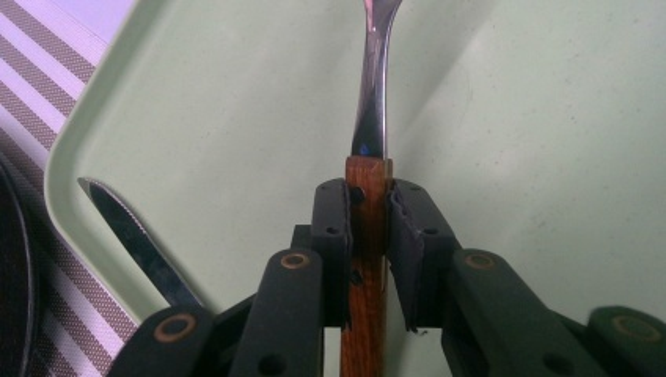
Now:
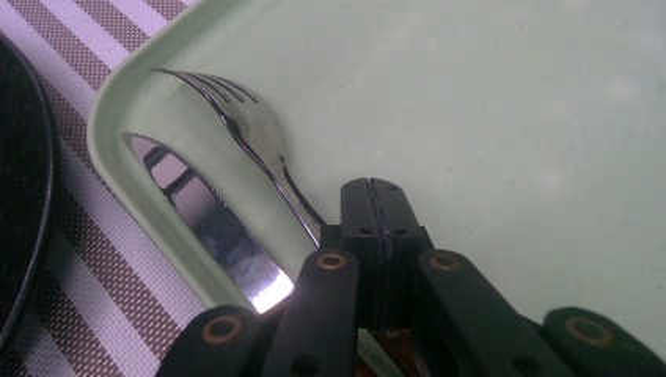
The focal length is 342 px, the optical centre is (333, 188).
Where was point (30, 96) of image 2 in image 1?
[1, 182]
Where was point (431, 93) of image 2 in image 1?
[275, 128]
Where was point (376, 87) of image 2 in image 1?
[234, 128]
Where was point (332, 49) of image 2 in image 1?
[200, 97]
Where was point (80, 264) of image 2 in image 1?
[71, 285]
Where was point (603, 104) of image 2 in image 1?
[417, 120]
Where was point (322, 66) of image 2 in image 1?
[194, 114]
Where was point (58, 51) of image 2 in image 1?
[23, 124]
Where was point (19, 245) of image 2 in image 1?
[22, 286]
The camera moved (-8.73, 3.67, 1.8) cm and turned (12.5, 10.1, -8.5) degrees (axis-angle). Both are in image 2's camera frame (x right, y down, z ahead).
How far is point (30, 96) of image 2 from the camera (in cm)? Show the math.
Match in image 1: (1, 182)
Lens distortion: small
With the camera's turn undone = (1, 182) rotated by (-12.5, -10.1, 8.5) degrees = (-144, 198)
Disparity in x = -144 - 30 = -174 px
Pixels from centre = -144 - 333 = -477 px
Depth = (focal length * move right - pixels from centre * move ahead) / disparity = (342 * (-8.73) - (-477) * 1.8) / (-174) = (-2985.66 - (-858.6)) / (-174) = -2127.06 / (-174) = 12.2 cm
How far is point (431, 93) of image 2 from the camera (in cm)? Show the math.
Match in image 1: (275, 128)
Lens distortion: small
With the camera's turn undone = (275, 128) rotated by (-12.5, -10.1, 8.5) degrees = (216, 189)
Disparity in x = 216 - 431 = -215 px
Pixels from centre = 216 - 333 = -117 px
Depth = (focal length * move right - pixels from centre * move ahead) / disparity = (342 * (-8.73) - (-117) * 1.8) / (-215) = (-2985.66 - (-210.6)) / (-215) = -2775.06 / (-215) = 12.9 cm
